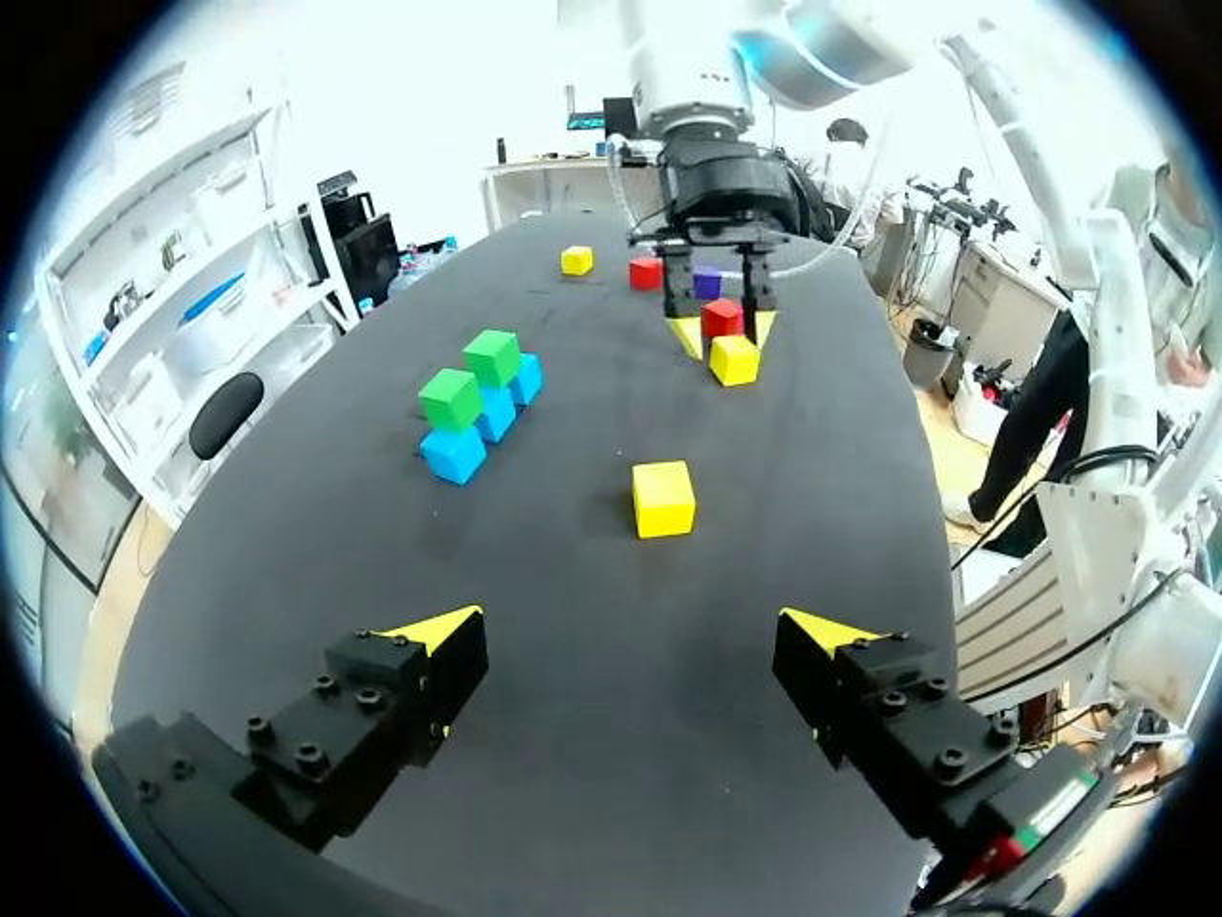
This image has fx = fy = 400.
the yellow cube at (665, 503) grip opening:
31 mm
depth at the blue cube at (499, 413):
275 mm
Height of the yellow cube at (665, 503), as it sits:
30 mm
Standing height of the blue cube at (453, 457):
30 mm
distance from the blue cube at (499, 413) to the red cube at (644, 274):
267 mm
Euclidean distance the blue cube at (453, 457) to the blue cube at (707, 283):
330 mm
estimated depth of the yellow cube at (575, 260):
466 mm
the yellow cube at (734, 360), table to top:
31 mm
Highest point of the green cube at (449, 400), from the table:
58 mm
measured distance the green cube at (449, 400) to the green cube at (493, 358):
48 mm
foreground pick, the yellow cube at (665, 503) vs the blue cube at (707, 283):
the yellow cube
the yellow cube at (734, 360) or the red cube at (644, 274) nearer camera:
the yellow cube
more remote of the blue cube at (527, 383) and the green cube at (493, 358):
the blue cube
